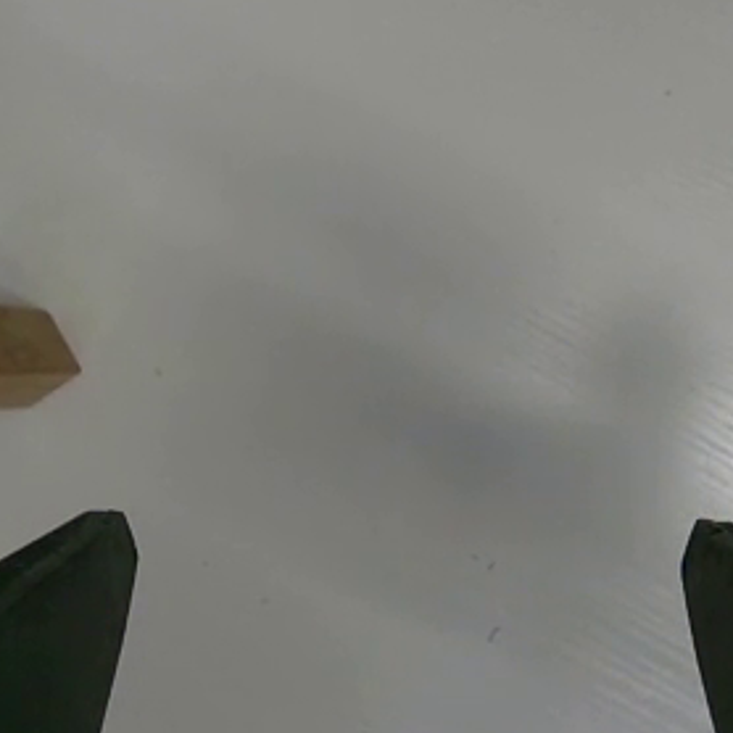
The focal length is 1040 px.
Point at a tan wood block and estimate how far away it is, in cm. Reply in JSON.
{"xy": [22, 344], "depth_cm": 39.4}
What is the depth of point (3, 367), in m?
0.373
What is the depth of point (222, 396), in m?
0.412
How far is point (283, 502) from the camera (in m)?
0.408
